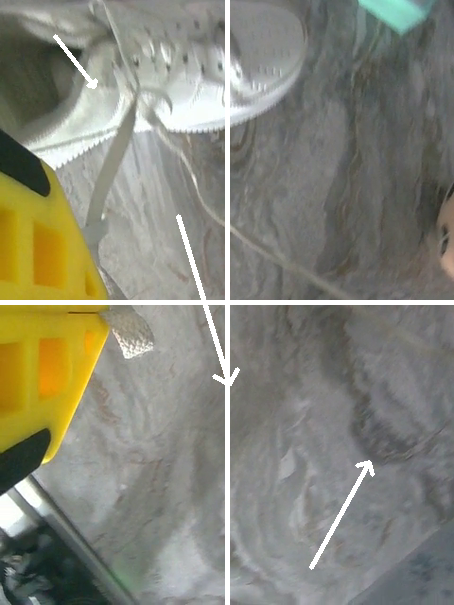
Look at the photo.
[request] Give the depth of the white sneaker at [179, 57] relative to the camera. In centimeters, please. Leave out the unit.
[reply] 22.8
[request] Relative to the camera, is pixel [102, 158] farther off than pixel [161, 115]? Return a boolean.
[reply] true
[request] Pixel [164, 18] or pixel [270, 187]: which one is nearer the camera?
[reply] pixel [164, 18]
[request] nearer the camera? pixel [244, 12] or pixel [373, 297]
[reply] pixel [244, 12]
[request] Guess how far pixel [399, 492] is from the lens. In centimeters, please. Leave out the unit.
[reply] 45.6
